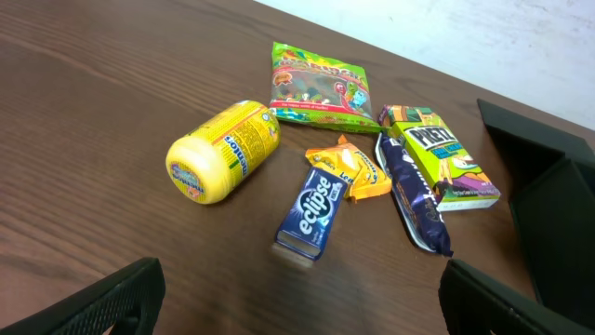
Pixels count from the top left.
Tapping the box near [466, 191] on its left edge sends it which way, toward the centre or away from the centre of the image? Away from the centre.
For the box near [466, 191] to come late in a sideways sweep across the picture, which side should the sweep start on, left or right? Left.
